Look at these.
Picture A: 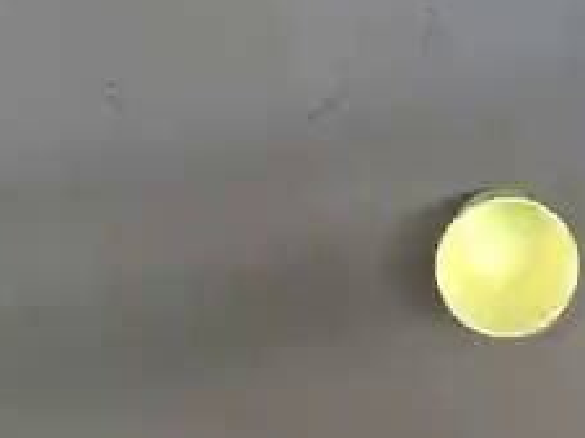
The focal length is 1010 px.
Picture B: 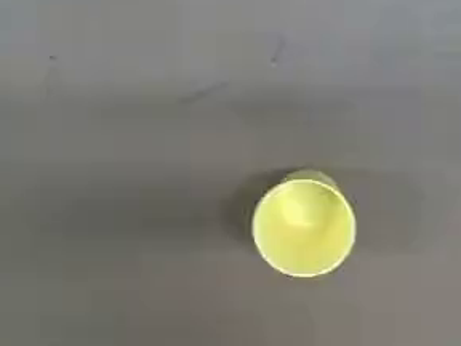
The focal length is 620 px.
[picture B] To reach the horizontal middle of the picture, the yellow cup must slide left.
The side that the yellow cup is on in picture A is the right.
